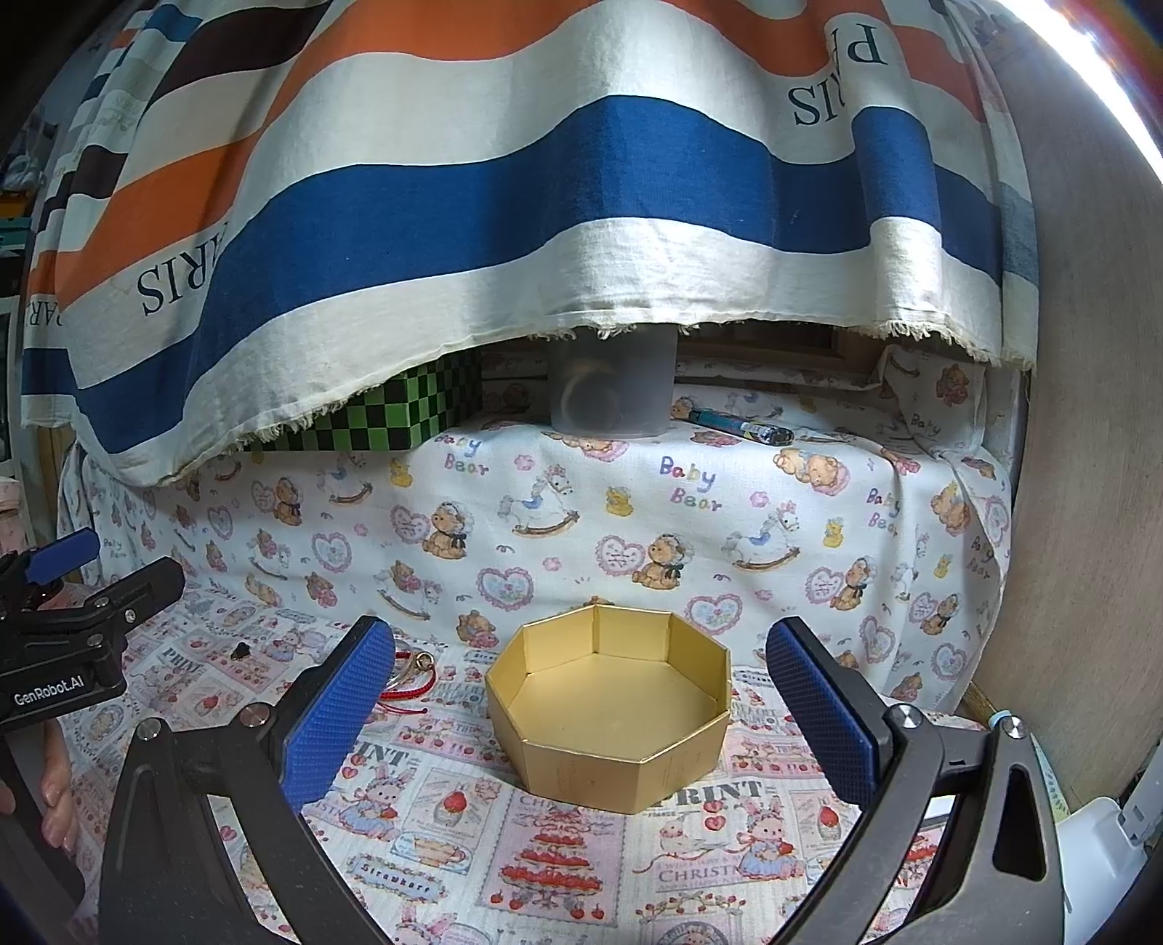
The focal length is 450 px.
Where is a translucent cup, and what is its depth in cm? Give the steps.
Location: (611, 393)
Edges: (548, 384), (673, 380)
Size in the image = √((673 - 548)² + (384 - 380)²) = 125 px
Actual size ≈ 7.5 cm
Depth = focal length · actual size / size in the image = 450 · 7.5 / 125 = 27.0 cm
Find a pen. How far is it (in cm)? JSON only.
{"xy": [738, 426], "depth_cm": 26.6}
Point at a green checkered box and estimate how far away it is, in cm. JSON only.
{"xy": [393, 422], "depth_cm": 22.9}
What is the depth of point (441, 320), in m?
0.22
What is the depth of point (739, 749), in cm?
19.3
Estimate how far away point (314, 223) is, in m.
0.15
